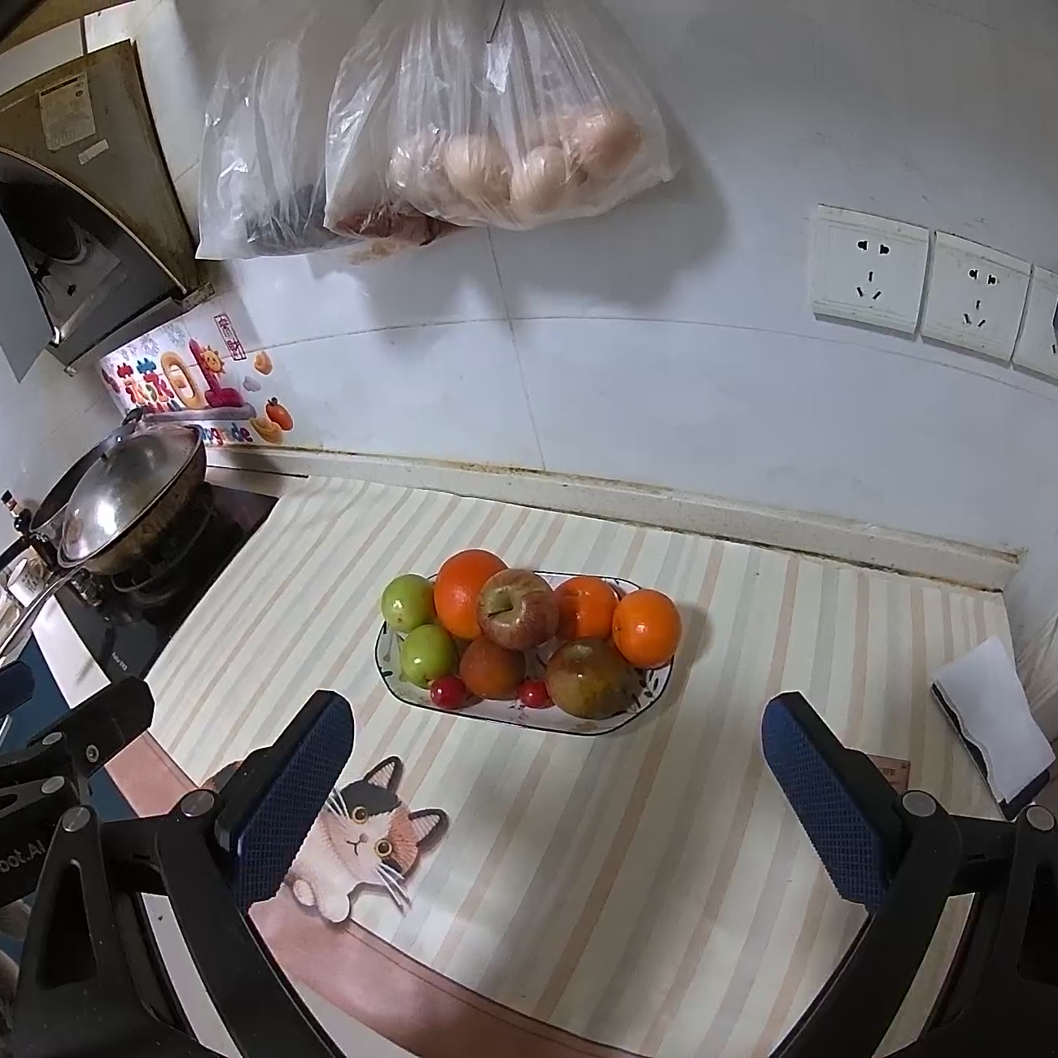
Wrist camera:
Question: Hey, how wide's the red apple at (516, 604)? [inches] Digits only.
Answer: 2.5

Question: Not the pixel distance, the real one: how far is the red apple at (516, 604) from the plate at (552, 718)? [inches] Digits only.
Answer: 4.1

